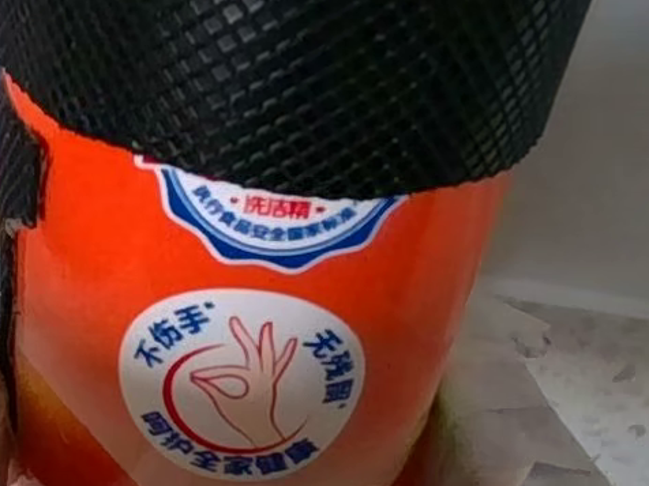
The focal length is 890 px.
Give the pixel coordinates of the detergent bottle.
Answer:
(233, 439)

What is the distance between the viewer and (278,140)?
0.251 ft

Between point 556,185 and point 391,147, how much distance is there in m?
0.104

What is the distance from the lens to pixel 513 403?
0.383 ft

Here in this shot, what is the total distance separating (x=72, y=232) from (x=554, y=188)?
0.370ft

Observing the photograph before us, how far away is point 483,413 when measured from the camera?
0.374 ft

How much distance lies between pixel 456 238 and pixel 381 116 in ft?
0.062

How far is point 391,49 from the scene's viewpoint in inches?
2.93

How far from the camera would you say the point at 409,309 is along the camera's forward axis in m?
0.092

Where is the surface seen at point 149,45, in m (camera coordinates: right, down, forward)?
(-0.014, -0.016, 0.074)

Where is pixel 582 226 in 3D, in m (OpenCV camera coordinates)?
(0.047, -0.002, 0.182)

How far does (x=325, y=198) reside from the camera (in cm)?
8.0

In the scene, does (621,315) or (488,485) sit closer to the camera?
(488,485)

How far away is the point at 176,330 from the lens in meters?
0.087

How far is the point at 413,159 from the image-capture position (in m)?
0.081

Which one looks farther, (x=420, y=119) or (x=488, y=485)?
(x=488, y=485)

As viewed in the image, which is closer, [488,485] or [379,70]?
[379,70]

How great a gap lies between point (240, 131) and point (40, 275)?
3.1cm
